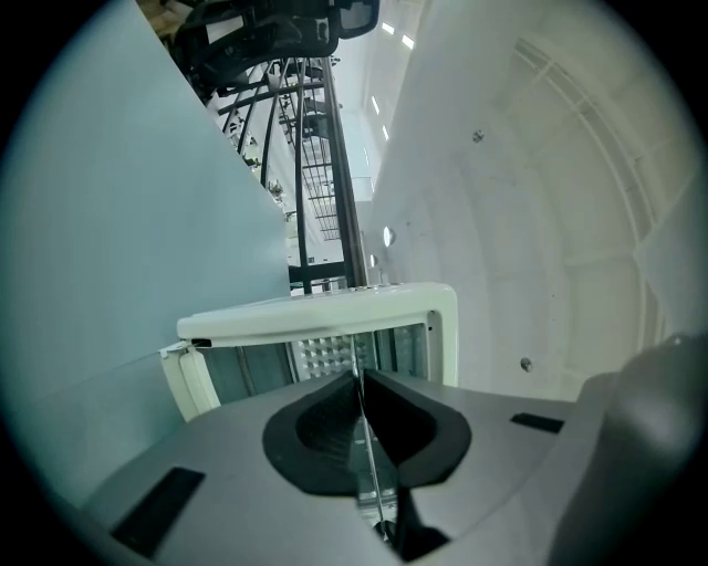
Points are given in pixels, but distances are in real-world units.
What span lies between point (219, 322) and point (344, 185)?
27.65 inches

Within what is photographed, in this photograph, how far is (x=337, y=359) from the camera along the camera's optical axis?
0.363 m

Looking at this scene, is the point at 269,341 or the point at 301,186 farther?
the point at 301,186

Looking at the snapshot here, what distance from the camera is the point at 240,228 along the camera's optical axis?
0.263 meters

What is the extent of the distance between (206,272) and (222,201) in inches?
4.85

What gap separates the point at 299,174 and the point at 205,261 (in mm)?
688

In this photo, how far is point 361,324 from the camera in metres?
0.118

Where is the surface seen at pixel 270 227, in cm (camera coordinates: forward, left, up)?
(41.0, 23.5, 16.4)

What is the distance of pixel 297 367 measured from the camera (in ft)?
1.150

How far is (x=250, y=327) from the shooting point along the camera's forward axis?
0.110 metres

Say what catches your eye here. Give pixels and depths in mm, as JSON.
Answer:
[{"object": "oven", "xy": [320, 315], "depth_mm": 114}]

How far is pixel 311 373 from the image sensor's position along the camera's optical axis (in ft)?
1.185

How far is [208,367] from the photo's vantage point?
4.91 inches

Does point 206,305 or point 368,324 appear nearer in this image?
point 368,324

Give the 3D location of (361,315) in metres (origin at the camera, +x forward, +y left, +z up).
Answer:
(0.115, -0.003, -0.020)

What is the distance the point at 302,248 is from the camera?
0.645 metres

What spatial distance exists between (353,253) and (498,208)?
2799mm

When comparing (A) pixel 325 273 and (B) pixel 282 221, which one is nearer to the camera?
(B) pixel 282 221
